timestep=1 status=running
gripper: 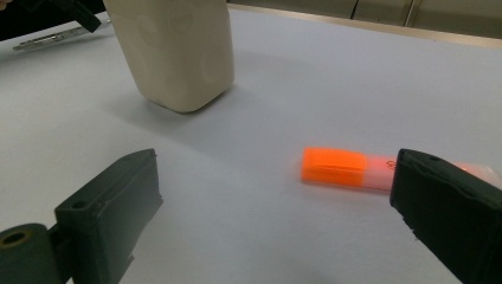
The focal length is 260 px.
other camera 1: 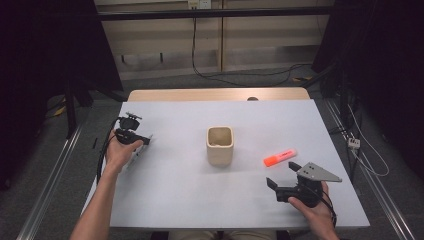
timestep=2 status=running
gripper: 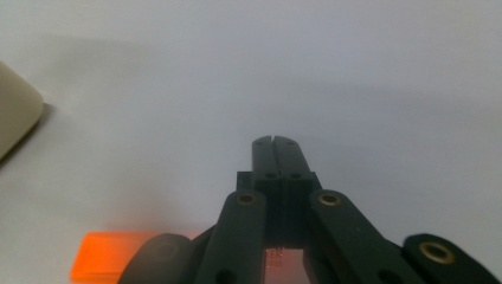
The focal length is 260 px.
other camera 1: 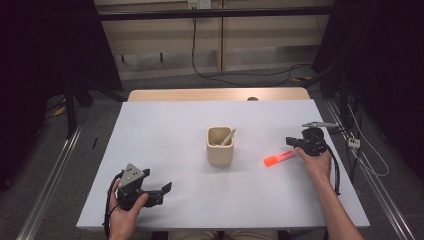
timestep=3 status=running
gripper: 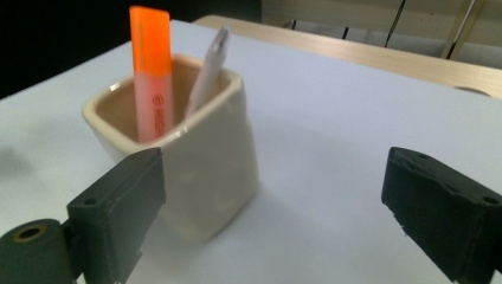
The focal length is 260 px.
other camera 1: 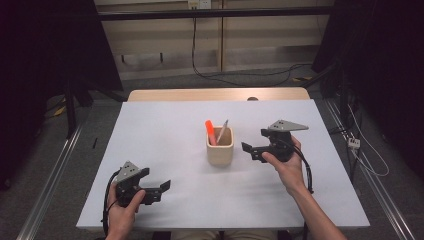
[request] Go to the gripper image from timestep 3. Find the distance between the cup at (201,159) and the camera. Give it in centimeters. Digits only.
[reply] 14.1
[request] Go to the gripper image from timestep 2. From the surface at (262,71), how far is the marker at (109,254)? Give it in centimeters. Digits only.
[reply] 14.2
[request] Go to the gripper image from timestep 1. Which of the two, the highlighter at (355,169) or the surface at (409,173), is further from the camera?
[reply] highlighter at (355,169)
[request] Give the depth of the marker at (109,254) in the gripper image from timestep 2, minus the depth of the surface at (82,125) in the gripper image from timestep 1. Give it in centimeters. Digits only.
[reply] -11.9
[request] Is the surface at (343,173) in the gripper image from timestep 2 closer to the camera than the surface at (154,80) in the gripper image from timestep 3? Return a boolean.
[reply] true
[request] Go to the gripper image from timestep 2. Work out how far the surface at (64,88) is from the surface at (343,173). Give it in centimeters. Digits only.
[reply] 22.5
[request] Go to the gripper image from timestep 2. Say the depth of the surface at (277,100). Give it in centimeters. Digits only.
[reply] 16.8
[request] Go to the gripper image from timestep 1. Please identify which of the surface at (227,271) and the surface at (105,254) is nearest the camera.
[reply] surface at (105,254)
